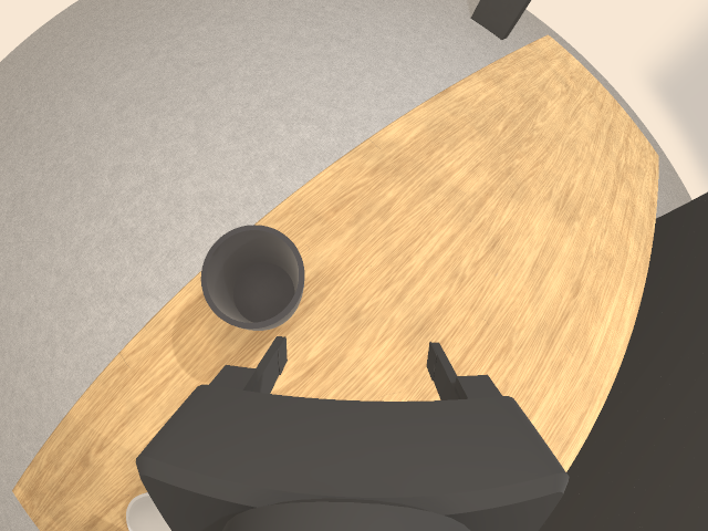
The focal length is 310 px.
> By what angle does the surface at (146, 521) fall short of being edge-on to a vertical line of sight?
37°
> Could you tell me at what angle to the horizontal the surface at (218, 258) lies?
89°
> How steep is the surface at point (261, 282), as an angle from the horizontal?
0°
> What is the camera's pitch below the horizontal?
72°
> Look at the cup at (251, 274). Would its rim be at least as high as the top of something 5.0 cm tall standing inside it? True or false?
true
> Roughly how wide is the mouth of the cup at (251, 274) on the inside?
7.4 cm
